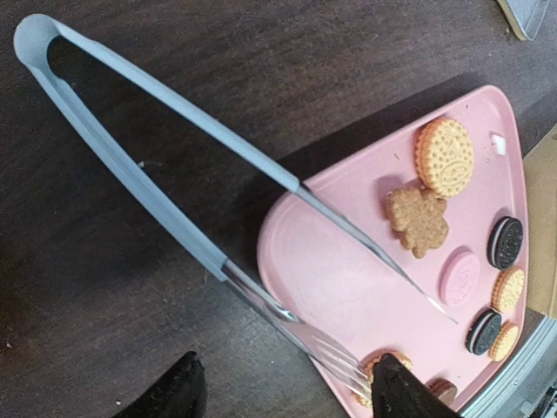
Say the tan cookie at (414, 211) is blown rightward. Does it drift toward the edge or the middle of the image?

The edge.

Which way, right or left, should a helper shove the tan cookie at (414, 211), as seen by the camera, so the gap between it and the gripper shrinks?

Left.

